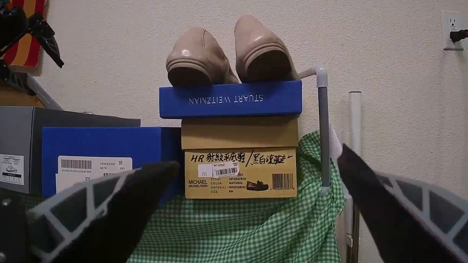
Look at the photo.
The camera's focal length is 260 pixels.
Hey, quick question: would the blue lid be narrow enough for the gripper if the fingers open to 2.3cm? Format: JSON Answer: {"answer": false}
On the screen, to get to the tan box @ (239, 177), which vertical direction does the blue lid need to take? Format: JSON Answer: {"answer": "down"}
